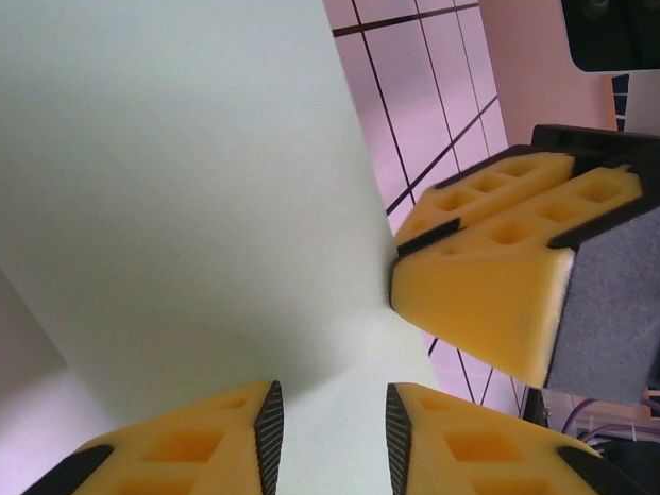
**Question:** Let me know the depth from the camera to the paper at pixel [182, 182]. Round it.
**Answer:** 8 cm

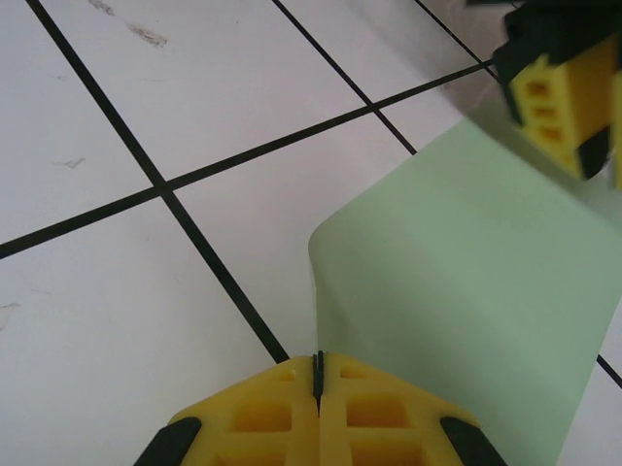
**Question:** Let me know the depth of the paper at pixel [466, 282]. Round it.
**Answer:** 14 cm

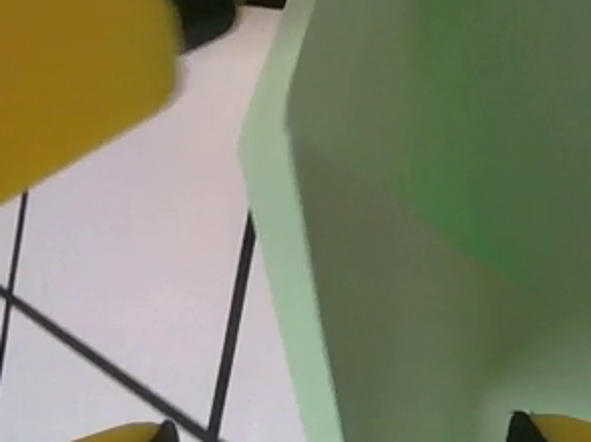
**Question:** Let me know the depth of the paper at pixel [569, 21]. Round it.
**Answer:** 12 cm

